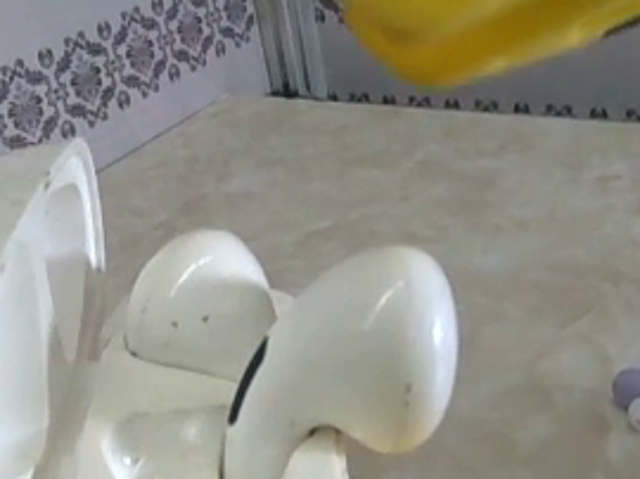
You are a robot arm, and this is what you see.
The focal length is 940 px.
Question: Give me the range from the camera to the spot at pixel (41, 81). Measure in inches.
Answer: 25.2 in.

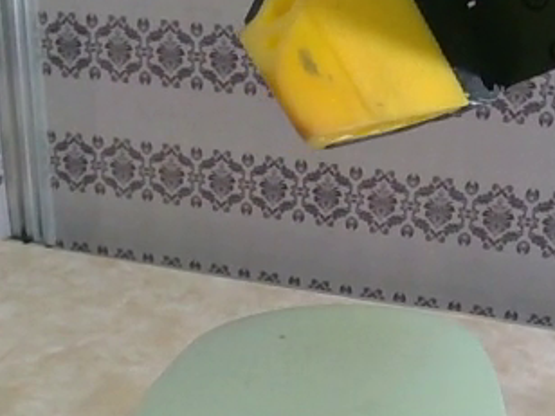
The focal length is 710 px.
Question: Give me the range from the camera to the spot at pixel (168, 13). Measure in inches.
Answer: 29.5 in.

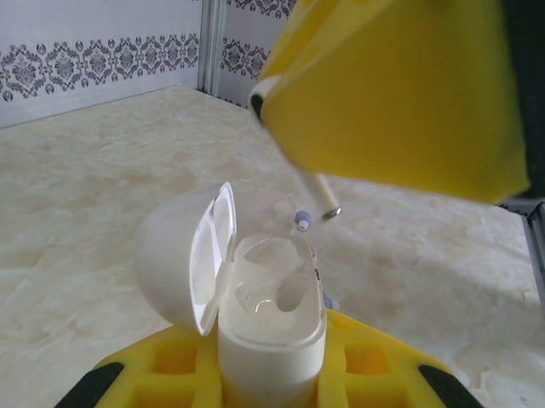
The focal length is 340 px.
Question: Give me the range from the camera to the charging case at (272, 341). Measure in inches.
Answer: 2.2 in.

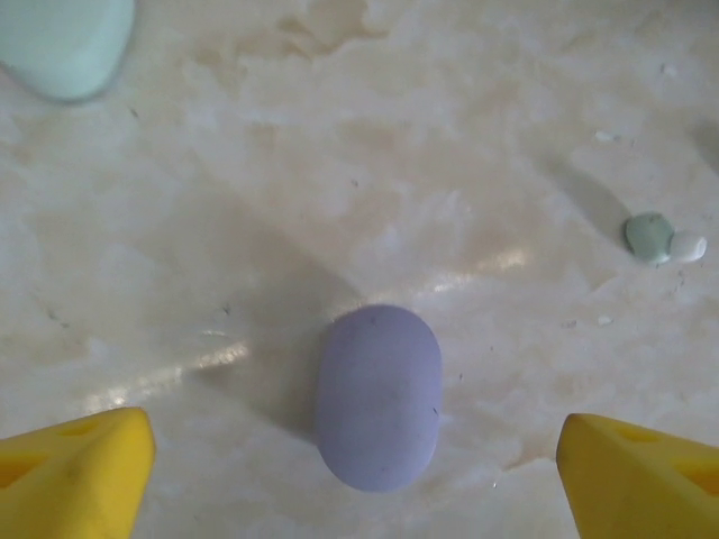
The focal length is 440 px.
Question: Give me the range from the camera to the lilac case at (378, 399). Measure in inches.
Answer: 5.4 in.

